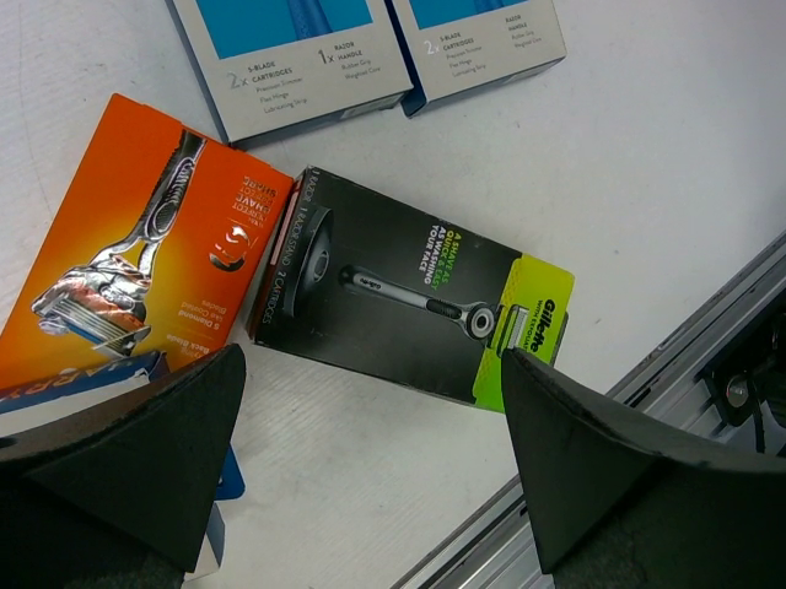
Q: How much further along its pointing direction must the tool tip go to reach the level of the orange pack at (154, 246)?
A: ~9.8 cm
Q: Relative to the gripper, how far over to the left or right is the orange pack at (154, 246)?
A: left: 12.0 cm
